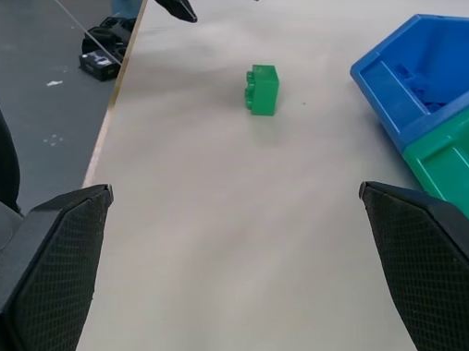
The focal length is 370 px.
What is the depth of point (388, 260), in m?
0.088
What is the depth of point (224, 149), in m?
0.276
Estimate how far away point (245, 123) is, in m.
0.304
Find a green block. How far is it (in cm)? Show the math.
Location: (262, 81)
Edges: (260, 115), (263, 65)
Apparent span = √((263 - 260)² + (115 - 65)²) = 50 px
Actual span ≈ 4.2 cm
Distance = focal length · actual span / apparent span = 370 · 4.2 / 50 = 31.1 cm
